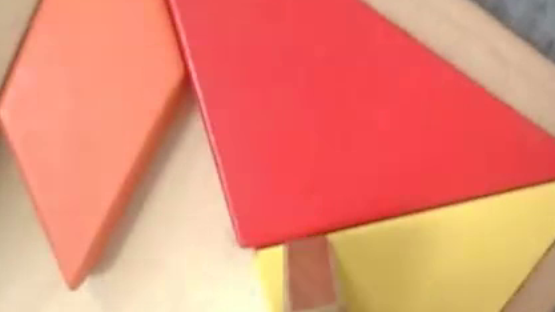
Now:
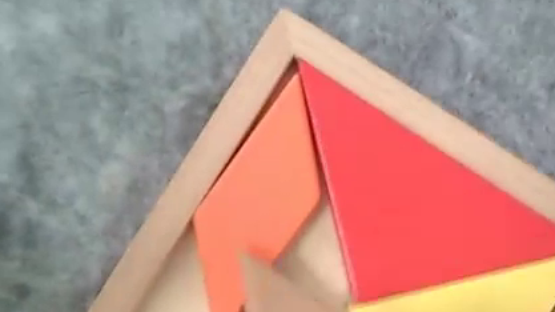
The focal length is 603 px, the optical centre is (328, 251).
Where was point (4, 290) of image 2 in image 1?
out of view
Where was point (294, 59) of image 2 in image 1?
out of view
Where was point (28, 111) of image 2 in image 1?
out of view
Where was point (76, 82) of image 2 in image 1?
out of view
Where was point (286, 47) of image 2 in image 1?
out of view
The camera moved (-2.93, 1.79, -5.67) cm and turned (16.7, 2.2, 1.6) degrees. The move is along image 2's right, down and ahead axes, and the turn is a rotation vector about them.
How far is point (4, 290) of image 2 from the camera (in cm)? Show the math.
In image 1: out of view, so can't triangulate
Estimated depth ≈ 17.0 cm
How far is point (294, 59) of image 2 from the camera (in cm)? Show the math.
In image 1: out of view, so can't triangulate
Estimated depth ≈ 17.0 cm
